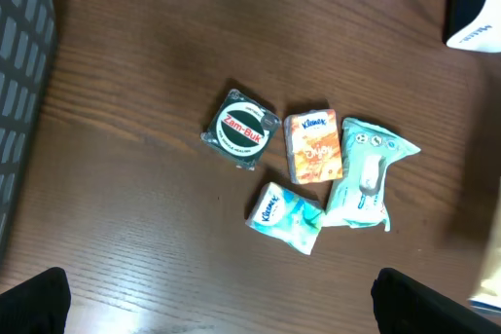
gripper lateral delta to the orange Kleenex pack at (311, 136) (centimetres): 10 right
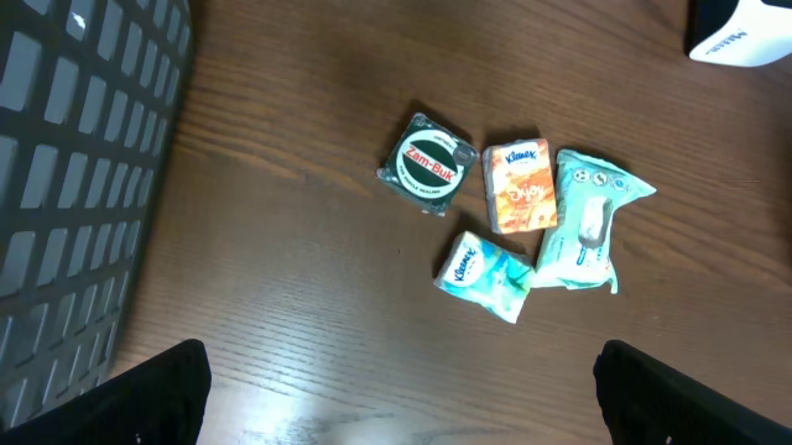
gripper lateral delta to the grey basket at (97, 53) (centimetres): 14 left
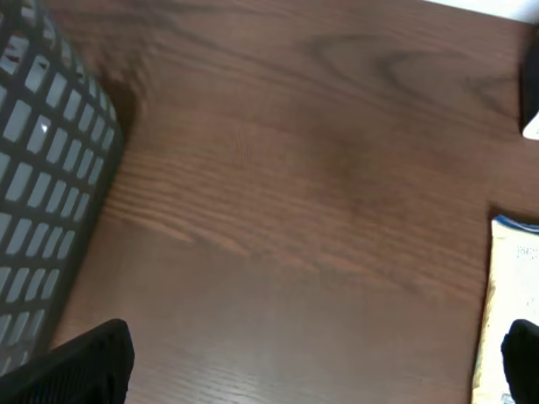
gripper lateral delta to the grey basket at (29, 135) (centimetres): 20 left
